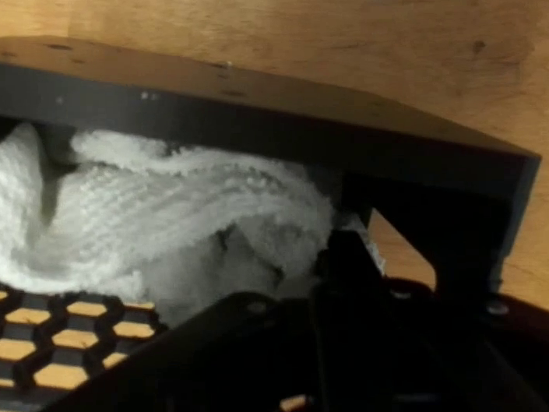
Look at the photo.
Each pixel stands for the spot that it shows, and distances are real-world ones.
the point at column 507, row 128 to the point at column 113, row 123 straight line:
19.7 cm
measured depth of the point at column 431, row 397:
9.9 cm
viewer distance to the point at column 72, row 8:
24.0 cm
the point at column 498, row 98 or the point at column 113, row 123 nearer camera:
the point at column 113, row 123
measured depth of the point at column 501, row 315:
12.1 cm
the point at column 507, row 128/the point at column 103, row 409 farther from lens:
the point at column 507, row 128
